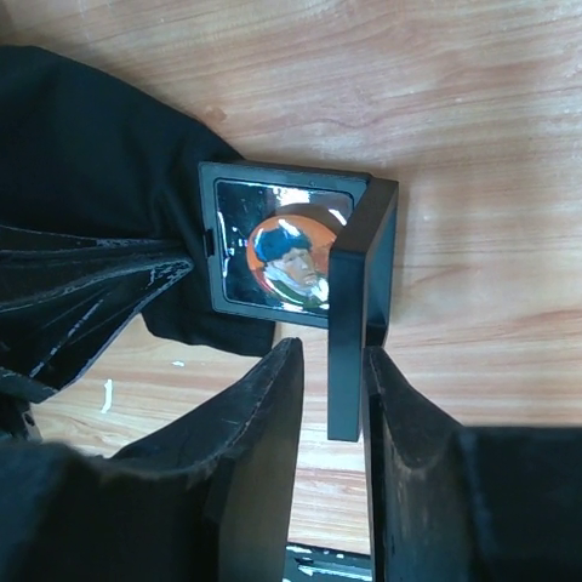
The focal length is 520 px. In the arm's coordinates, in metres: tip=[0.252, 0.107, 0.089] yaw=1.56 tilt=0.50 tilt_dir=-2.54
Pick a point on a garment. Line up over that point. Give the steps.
Garment: pixel (4, 133)
Where the gripper would land: (334, 344)
Gap right in the picture ≈ -0.141 m
Gap up in the picture ≈ 0.049 m
Picture right, in the arm's axes = (cos(yaw), sin(yaw)) = (cos(1.56), sin(1.56)) = (0.011, 1.000)
Picture up, in the arm's axes = (-sin(yaw), cos(yaw)) = (-1.000, 0.011)
Move = gap right * picture right + gap up * picture up = -0.141 * (0.011, 1.000) + 0.049 * (-1.000, 0.011) = (-0.051, -0.140) m
Goal = tip + move = (0.252, 0.107) + (-0.051, -0.140) = (0.201, -0.033) m
Distance to move = sqrt((-0.051)^2 + (-0.140)^2) = 0.149 m
Lined up already (within 0.02 m)? 0.149 >= 0.02, so no
